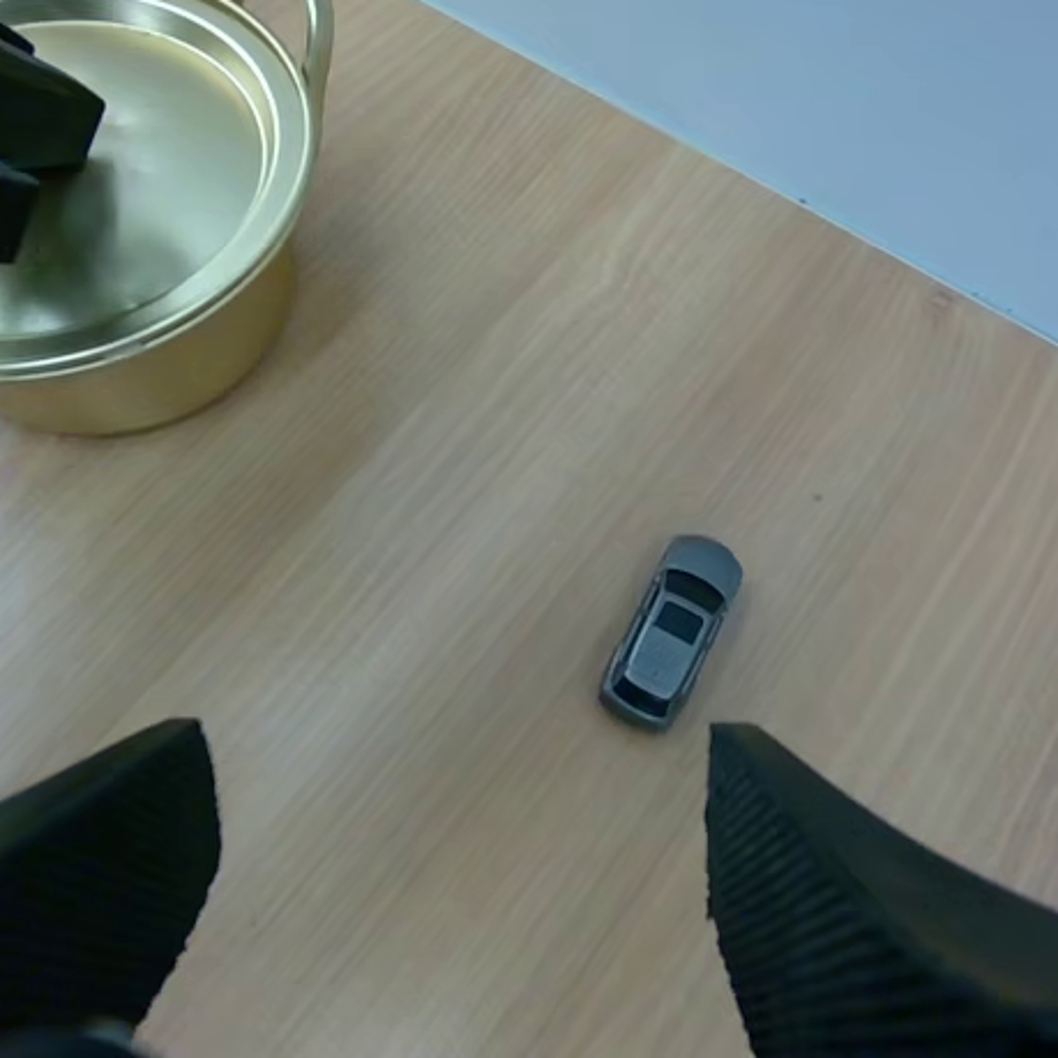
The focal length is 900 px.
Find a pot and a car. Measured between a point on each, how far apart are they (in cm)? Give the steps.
Pot: at (148, 286), depth ≈ 26.5 cm
Car: at (651, 678), depth ≈ 27.0 cm
Gap in the image plane ≈ 19.1 cm
Depth gap = 27.0 − 26.5 = 0.5 cm
Distance = √(gap in the image plane² + depth gap²) = √(19.1² + 0.5²) = 19.1 cm
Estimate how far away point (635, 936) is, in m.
0.26
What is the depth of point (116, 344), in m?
0.25
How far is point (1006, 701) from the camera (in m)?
0.29
